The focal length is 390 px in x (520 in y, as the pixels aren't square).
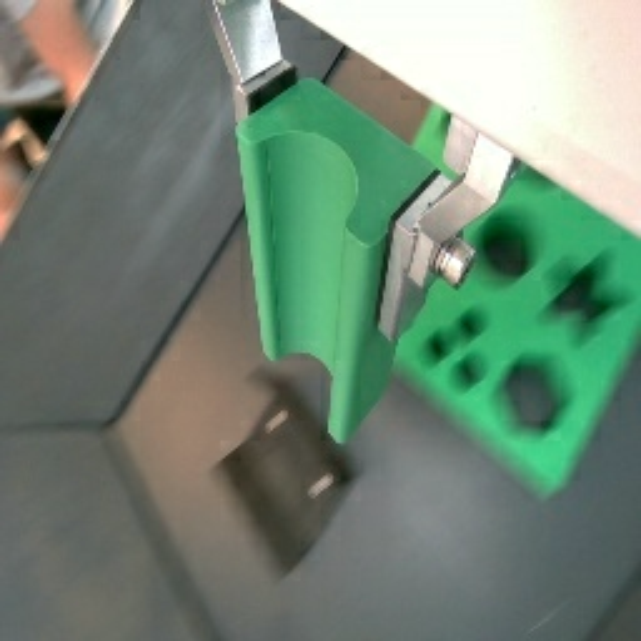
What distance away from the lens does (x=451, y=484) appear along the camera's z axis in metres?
0.382

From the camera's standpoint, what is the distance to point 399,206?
11.4cm

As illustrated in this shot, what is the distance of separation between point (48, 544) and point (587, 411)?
1.885ft

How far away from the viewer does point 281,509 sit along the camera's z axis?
0.432 m

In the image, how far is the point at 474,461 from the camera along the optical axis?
0.379m

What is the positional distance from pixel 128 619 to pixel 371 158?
483mm

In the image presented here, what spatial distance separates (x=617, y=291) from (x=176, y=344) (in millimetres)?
491

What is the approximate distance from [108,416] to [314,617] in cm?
35.0

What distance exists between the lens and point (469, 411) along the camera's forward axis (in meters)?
0.342

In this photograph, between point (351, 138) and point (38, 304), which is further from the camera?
point (38, 304)

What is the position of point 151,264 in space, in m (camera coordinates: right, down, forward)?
(-0.214, -0.056, 0.516)

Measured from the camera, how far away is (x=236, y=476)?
43.9 centimetres

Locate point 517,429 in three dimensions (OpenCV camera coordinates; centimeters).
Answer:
(17.1, 6.9, 32.6)

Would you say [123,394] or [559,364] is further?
[123,394]

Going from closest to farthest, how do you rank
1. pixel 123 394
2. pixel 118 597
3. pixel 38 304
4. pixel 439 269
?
pixel 439 269, pixel 118 597, pixel 38 304, pixel 123 394

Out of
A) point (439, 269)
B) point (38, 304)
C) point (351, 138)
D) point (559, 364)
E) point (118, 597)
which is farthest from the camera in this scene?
point (38, 304)

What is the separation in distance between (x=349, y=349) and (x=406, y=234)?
43mm

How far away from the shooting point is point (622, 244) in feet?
1.049

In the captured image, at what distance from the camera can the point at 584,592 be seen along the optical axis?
33.0 cm

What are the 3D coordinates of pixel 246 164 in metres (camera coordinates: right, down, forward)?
(-0.024, -0.042, 0.140)

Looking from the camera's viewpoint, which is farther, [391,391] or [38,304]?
[38,304]

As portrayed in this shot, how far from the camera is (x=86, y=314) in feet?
1.687

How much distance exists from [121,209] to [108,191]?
21mm
